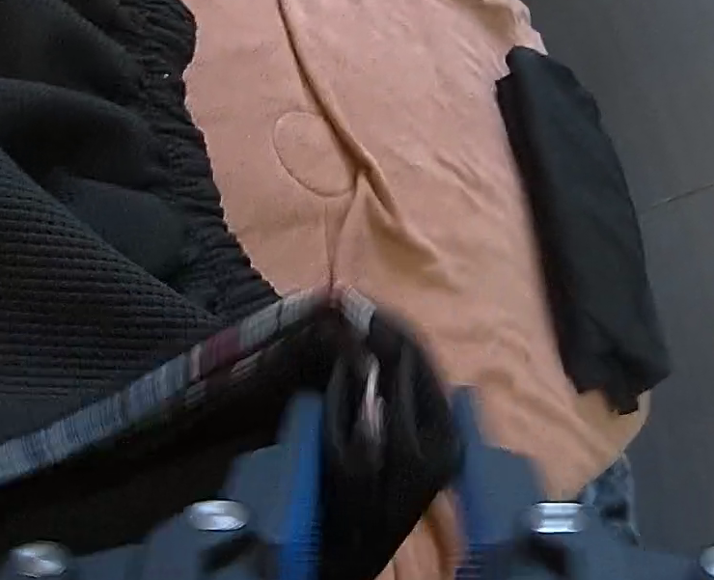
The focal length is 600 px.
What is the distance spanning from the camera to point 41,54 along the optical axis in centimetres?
15.1

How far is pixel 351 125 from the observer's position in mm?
327

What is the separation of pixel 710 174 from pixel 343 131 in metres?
1.24

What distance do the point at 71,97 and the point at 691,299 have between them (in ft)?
4.59

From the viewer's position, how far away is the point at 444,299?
1.129 ft

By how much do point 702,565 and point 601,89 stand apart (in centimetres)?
152.7

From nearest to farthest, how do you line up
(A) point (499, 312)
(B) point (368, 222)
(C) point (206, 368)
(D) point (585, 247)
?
(C) point (206, 368) < (B) point (368, 222) < (A) point (499, 312) < (D) point (585, 247)

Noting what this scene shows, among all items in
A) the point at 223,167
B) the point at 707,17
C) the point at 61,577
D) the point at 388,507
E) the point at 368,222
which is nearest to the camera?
the point at 61,577

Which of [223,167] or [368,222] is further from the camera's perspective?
[368,222]

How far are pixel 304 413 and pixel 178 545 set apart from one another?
0.04 m

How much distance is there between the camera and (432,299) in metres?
0.34

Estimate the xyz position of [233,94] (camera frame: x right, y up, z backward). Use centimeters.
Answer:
(-5.9, 9.2, -26.5)

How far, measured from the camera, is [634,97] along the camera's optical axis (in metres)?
1.31

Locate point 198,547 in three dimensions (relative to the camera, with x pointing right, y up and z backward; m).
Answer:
(-0.022, -0.035, -0.073)

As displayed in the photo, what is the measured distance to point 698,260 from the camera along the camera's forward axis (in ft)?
4.03

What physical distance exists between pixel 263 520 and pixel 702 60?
1.52 meters

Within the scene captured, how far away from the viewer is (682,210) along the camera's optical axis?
125.2 cm

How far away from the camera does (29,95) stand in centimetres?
13.6

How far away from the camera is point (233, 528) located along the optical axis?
7.7 cm

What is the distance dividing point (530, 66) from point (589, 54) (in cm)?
107.8

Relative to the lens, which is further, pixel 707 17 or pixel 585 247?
pixel 707 17

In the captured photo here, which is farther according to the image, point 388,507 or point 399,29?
point 399,29

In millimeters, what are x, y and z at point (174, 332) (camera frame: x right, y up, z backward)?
(-46, -11, -144)
